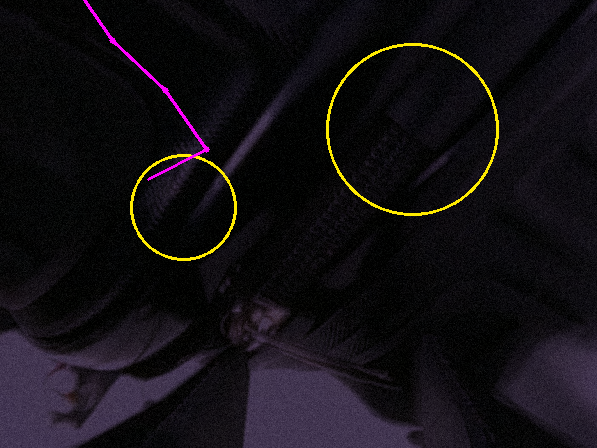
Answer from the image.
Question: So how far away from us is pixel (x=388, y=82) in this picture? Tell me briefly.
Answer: Estimated at 4.2 inches.

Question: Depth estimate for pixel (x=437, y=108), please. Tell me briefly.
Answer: Somewhere near 4.3 inches.

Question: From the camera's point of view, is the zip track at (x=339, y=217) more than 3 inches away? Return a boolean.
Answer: True

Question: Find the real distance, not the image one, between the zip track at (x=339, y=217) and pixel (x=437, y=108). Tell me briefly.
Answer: Straight line: 1.1 inches.

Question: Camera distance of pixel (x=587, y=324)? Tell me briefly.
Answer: The depth is 6.8 inches.

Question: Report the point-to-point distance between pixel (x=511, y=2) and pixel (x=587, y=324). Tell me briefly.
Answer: Estimated: 4.1 inches.

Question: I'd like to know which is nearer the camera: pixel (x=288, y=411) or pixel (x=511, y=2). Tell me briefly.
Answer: Should be pixel (x=511, y=2).

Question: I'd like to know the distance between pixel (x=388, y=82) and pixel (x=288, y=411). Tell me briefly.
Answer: 9.3 inches

